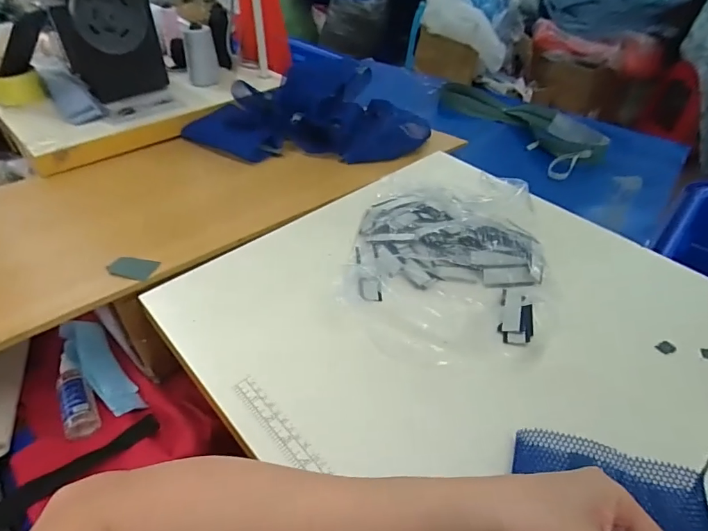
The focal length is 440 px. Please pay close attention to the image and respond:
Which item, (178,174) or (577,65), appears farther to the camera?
(577,65)

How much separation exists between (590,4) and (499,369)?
6.871 ft

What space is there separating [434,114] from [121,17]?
26.56 inches

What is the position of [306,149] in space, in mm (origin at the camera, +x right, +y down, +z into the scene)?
(-83, -200, 754)

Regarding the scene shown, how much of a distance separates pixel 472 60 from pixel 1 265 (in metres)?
1.803

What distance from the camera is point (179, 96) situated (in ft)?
2.940

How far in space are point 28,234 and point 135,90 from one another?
0.388m

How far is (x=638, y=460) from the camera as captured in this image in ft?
1.097

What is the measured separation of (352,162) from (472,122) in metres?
0.398

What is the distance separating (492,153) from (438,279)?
52.7cm

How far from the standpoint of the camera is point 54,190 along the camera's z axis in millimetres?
708

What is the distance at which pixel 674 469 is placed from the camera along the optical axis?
1.061 feet

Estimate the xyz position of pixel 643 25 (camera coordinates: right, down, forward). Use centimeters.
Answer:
(132.8, -110.3, 202.9)

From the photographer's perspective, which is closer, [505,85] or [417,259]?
[417,259]

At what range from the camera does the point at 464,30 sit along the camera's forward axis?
1.759m

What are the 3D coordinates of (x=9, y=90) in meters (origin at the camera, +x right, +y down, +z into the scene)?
(-0.633, -0.322, 0.796)

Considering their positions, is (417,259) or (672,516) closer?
(672,516)

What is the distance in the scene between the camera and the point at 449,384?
411 millimetres

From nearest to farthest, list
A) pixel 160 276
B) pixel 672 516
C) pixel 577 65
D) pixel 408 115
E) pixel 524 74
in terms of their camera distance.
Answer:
pixel 672 516
pixel 160 276
pixel 408 115
pixel 577 65
pixel 524 74

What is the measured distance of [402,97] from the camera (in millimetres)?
1110

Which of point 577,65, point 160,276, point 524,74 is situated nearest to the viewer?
point 160,276

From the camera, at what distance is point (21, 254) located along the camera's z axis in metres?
0.599

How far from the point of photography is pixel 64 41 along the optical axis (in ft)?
2.573
